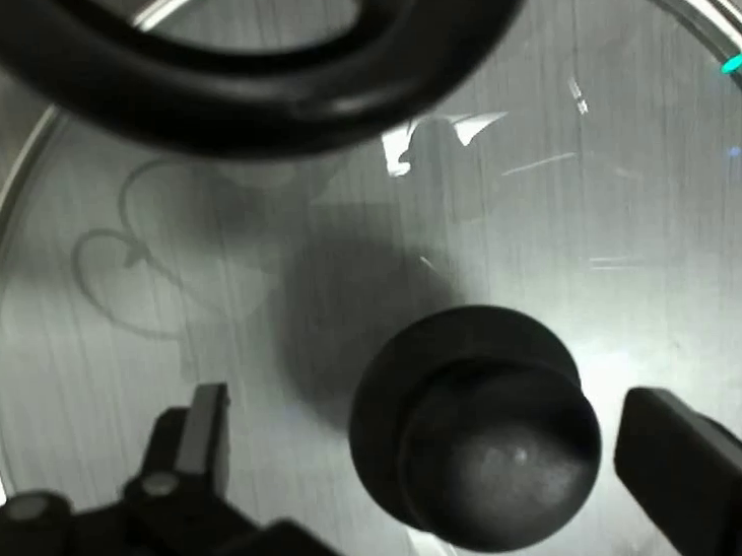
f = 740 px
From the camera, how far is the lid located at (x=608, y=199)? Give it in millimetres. The lid located at (x=608, y=199) has a depth from the camera of 208 millimetres.
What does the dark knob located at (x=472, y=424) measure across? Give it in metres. The span of the dark knob located at (x=472, y=424) from edge to edge is 0.053 metres.
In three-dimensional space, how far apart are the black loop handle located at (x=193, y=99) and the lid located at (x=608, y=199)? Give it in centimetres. Measured point to point, the black loop handle located at (x=193, y=99) and the lid located at (x=608, y=199) are 16.4 centimetres apart.
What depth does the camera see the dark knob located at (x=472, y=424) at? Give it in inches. The depth of the dark knob located at (x=472, y=424) is 6.2 inches.
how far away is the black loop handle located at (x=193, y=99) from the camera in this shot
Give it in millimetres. The depth of the black loop handle located at (x=193, y=99) is 80 millimetres.
